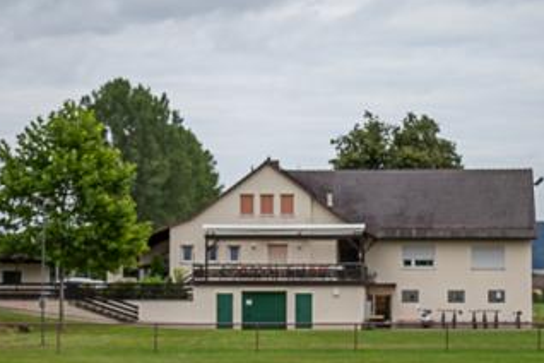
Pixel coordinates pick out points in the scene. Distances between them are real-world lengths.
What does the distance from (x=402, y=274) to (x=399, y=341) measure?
72.4 ft

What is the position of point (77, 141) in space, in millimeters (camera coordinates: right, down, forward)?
(-9929, -2056, 77829)

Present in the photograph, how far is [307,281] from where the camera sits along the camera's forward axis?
7386cm

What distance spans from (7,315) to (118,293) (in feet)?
21.4

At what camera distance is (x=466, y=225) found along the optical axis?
7868 centimetres

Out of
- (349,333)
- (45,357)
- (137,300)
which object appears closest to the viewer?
(45,357)

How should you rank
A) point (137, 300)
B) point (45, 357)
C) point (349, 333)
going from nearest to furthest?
1. point (45, 357)
2. point (349, 333)
3. point (137, 300)

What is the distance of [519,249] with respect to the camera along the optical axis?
78070mm

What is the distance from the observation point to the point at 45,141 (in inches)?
3069

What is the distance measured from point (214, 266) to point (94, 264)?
671cm

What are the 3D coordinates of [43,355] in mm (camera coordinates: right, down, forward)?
(-7231, 5498, 48236)

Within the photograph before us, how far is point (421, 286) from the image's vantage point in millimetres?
78693

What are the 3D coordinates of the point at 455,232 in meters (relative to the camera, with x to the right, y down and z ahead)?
(9.46, 2.60, 78.37)

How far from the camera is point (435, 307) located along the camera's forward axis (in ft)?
256

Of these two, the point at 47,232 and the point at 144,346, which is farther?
the point at 47,232

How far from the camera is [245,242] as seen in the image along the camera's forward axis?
78.6m

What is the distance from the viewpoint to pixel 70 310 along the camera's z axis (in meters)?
76.8

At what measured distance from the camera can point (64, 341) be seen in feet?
188

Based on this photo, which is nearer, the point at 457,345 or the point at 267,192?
the point at 457,345

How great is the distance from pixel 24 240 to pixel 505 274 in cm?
2456

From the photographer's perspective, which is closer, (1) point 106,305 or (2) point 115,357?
(2) point 115,357

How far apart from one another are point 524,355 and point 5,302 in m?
39.3

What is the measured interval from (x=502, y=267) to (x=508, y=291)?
4.16ft
